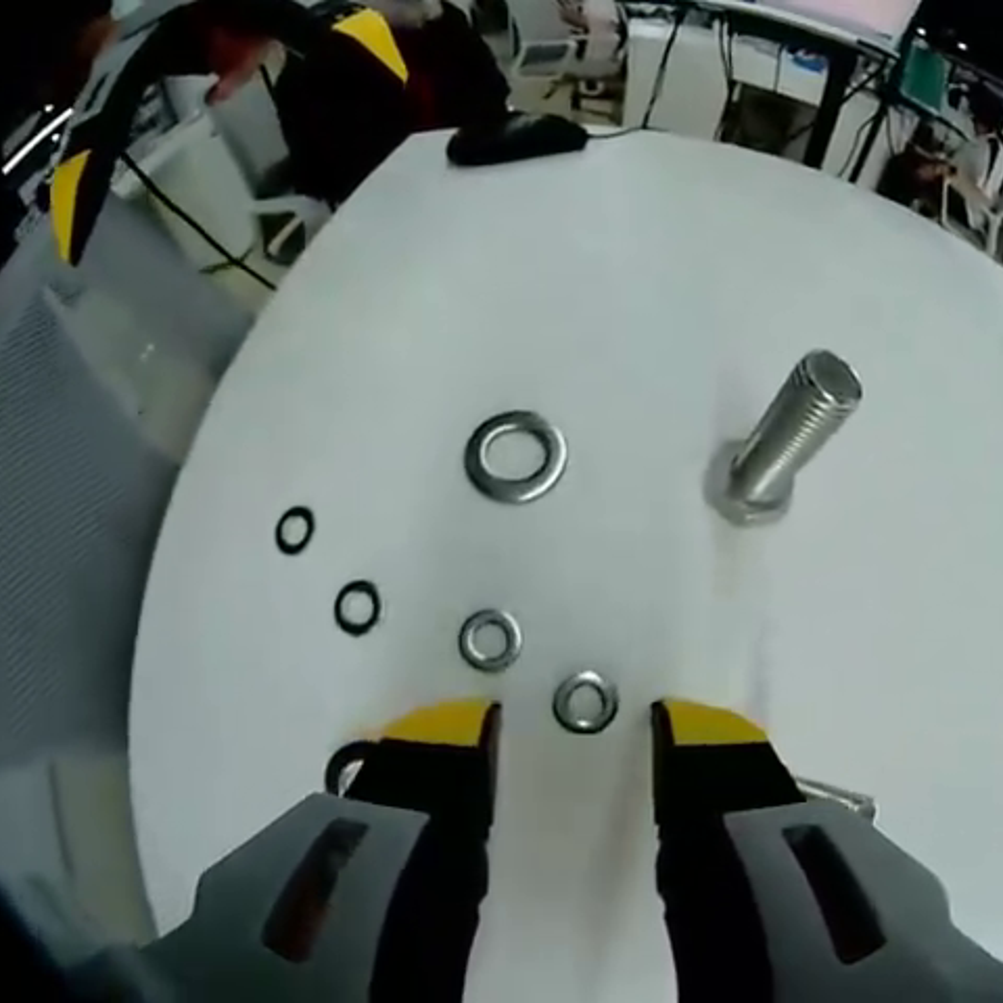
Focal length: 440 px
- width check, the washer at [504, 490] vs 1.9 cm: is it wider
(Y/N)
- Y.
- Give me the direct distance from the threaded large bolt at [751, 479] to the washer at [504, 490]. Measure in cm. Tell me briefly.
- Straight-line distance, the threaded large bolt at [751, 479] to the washer at [504, 490]: 8.0 cm.
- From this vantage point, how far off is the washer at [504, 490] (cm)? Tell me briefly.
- Measured from the camera, the washer at [504, 490] is 14.7 cm away.
